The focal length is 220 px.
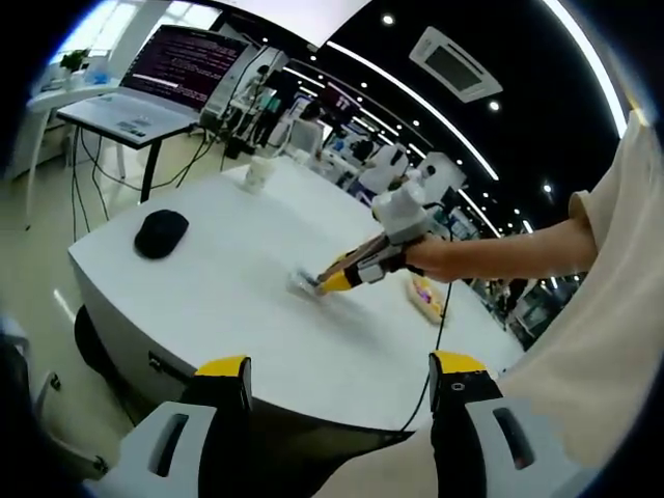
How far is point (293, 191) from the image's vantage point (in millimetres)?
726

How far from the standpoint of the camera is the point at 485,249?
25.9 centimetres

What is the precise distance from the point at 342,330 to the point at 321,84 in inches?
252.59

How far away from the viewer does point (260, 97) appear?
3116 millimetres

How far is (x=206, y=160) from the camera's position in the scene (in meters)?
2.342

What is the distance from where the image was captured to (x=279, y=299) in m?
0.316

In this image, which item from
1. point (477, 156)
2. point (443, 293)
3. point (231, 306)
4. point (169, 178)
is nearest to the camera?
point (231, 306)

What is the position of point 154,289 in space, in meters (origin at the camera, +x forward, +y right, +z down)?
(0.189, -0.213, 0.042)

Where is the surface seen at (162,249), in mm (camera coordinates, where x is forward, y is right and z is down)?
(223, -229, -6)

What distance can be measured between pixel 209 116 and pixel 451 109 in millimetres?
4299

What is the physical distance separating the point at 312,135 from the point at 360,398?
2.087m

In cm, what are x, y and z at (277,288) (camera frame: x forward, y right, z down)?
(32.9, -9.1, 5.4)

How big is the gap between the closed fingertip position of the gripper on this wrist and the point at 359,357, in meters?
0.224

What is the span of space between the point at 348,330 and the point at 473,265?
22.3 centimetres

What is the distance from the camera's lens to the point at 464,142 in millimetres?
3311

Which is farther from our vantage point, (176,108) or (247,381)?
(176,108)

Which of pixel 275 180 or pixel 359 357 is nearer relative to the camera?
pixel 359 357

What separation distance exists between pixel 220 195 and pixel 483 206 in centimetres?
582.3

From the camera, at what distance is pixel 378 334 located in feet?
1.274

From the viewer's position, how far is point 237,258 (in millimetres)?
323

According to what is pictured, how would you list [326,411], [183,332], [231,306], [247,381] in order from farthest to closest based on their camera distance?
[231,306] → [326,411] → [183,332] → [247,381]

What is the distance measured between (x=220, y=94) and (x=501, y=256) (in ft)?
12.622

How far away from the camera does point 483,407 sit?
0.051m

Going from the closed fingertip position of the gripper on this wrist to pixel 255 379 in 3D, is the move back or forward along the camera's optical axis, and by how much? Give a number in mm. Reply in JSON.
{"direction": "forward", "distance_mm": 73}

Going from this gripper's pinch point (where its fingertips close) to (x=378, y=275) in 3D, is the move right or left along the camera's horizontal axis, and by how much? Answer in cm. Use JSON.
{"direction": "right", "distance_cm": 6.1}

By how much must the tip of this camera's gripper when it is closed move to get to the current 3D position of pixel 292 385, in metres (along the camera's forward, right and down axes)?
(0.093, -0.048, 0.100)
